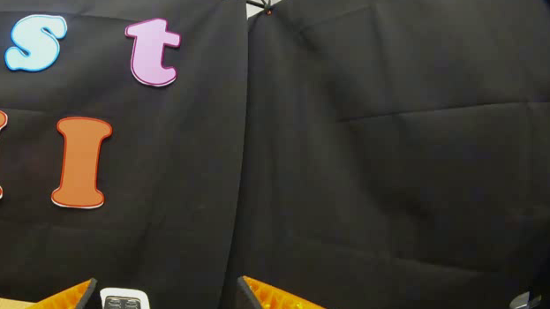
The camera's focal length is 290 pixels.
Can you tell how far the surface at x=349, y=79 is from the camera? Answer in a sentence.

From where the picture was taken, the surface at x=349, y=79 is about 74.1 cm away.

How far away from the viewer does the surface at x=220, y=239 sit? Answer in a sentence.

The surface at x=220, y=239 is at a depth of 84.5 cm.

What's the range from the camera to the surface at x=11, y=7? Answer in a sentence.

From where the picture was taken, the surface at x=11, y=7 is about 46.9 cm away.

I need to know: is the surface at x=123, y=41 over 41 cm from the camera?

yes

